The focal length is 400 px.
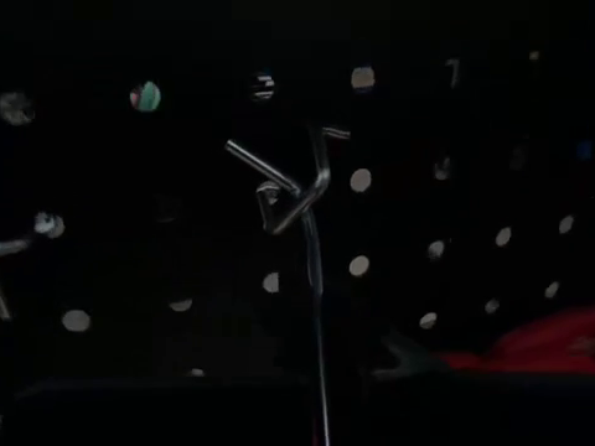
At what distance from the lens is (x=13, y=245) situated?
0.114 meters

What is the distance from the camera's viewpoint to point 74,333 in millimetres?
128

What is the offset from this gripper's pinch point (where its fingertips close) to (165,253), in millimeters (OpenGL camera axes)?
(-48, 10, -21)

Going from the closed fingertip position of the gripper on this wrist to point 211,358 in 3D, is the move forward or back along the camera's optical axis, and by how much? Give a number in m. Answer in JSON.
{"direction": "forward", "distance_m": 0.039}

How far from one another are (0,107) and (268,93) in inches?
2.96

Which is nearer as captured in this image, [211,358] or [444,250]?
[211,358]

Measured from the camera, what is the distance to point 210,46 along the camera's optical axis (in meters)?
0.117

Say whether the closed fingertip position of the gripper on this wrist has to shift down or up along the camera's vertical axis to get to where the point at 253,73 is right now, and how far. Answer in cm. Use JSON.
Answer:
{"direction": "up", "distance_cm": 6.6}

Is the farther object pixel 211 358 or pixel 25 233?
pixel 211 358

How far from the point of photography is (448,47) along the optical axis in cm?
14.6

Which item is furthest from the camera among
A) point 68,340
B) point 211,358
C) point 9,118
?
point 211,358

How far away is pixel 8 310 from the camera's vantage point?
11.9 centimetres

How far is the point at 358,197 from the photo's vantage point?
152 millimetres

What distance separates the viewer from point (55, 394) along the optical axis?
0.034 metres

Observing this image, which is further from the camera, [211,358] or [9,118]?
[211,358]

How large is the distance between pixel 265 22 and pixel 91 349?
12.1cm

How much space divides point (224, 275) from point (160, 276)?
22 millimetres

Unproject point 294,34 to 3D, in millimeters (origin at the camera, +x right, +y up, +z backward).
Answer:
(-1, 58, -124)

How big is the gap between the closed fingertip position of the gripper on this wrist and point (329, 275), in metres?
0.049

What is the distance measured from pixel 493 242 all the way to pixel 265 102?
0.123 meters

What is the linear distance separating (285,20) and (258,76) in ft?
0.060

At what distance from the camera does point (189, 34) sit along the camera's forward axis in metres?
0.113

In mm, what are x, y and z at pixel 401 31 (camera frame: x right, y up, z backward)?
(35, 64, -137)

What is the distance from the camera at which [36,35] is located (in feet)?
0.330

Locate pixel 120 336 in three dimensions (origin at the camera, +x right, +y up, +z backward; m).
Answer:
(-0.061, -0.039, -0.134)

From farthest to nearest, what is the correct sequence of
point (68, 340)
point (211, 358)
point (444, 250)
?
1. point (444, 250)
2. point (211, 358)
3. point (68, 340)

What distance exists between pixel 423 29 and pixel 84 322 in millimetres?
151
